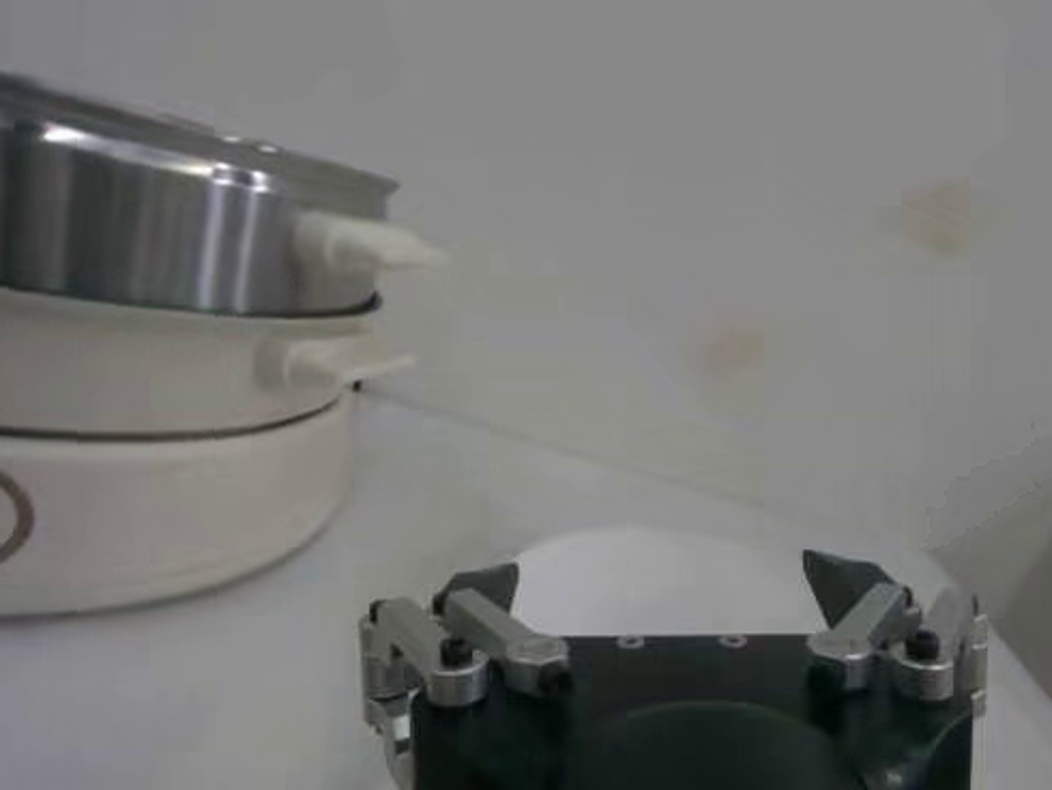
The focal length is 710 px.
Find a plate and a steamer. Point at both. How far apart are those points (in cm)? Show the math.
Plate: pixel (670, 578), depth ≈ 48.7 cm
Steamer: pixel (144, 387), depth ≈ 29.7 cm
Offset across the image ≈ 26.5 cm
Depth offset = 48.7 - 29.7 = 19.0 cm
Straight-line distance = √(offset across the image² + depth offset²) = √(26.5² + 19.0²) = 32.6 cm
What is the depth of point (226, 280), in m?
0.305
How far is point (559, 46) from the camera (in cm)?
65.7
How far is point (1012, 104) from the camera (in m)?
0.643
